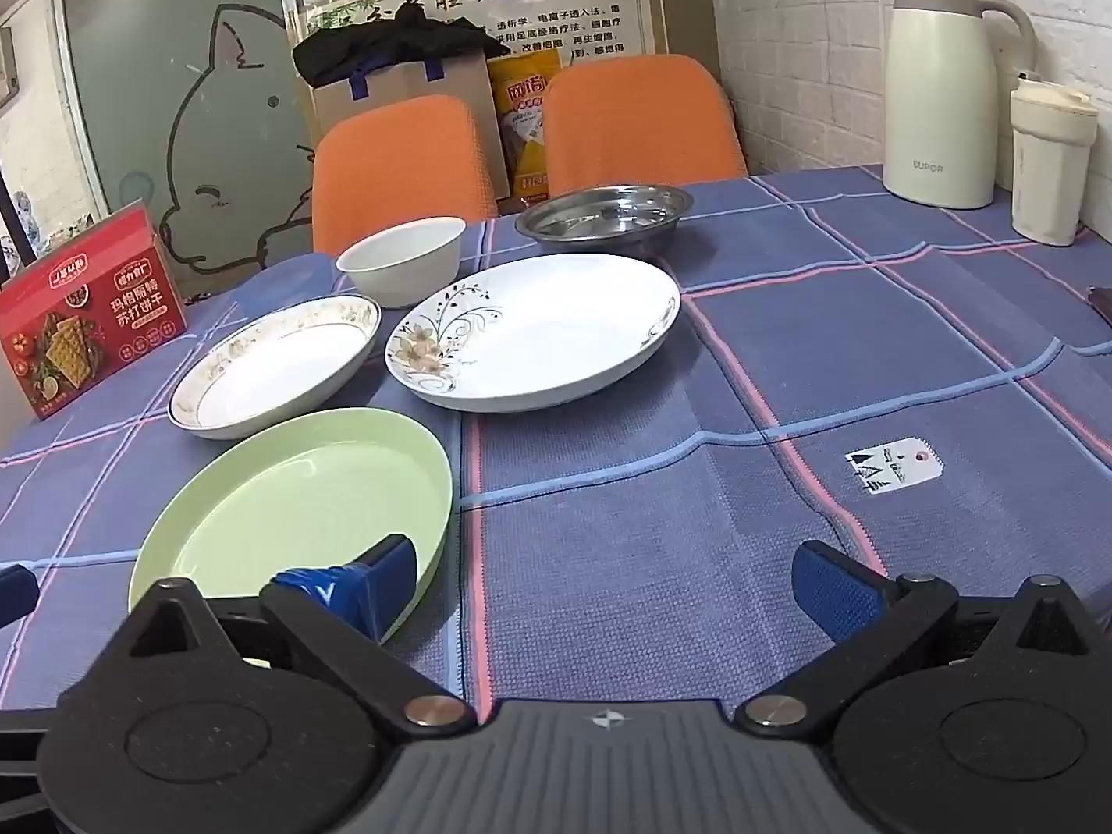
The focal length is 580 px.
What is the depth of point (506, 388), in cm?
32.0
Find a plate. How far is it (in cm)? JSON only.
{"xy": [540, 332], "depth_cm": 37.1}
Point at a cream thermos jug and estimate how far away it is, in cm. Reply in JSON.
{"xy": [939, 65], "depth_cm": 42.2}
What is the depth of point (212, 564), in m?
0.231
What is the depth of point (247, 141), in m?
1.254
